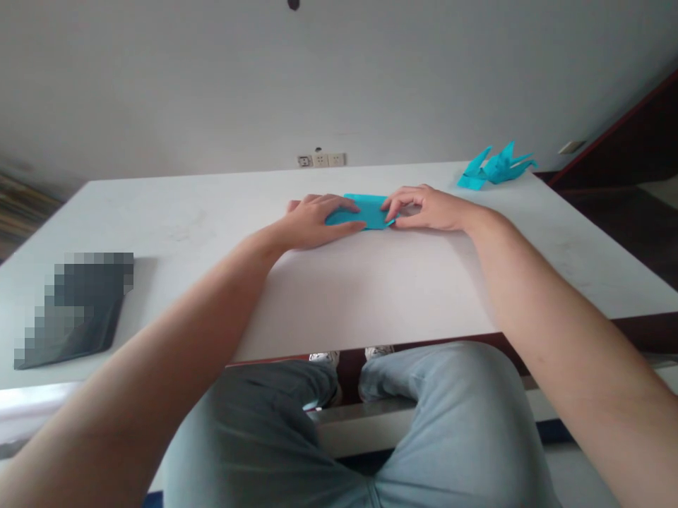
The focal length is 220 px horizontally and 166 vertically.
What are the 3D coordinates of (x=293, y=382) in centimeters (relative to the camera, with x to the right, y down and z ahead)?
(-11.0, 41.5, 53.2)

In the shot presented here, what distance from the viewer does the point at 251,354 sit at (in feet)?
0.767

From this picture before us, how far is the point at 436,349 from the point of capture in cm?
47.4

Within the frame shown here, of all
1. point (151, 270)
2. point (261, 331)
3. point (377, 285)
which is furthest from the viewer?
point (151, 270)

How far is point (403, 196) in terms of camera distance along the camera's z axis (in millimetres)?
321

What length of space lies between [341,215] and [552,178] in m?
1.698

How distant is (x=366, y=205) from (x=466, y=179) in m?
0.204

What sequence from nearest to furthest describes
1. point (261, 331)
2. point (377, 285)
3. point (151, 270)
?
point (261, 331), point (377, 285), point (151, 270)

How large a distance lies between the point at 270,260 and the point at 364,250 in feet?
0.431

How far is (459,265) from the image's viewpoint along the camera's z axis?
0.978 feet

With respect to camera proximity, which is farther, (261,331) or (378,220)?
(378,220)

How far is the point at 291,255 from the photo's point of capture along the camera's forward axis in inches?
12.45

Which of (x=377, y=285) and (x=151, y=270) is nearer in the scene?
(x=377, y=285)

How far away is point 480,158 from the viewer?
37.9cm

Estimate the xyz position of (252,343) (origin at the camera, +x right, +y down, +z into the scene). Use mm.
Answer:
(-94, 128, 242)

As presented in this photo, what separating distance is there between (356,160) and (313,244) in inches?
42.93

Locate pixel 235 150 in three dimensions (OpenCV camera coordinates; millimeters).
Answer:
(-516, -683, 1146)

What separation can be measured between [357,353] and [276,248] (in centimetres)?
78.8

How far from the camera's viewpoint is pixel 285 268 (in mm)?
301

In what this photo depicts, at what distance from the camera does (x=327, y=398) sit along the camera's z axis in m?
0.634

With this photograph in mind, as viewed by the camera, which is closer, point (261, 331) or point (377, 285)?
point (261, 331)

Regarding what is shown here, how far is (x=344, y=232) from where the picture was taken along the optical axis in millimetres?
304

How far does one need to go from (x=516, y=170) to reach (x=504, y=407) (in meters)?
0.534
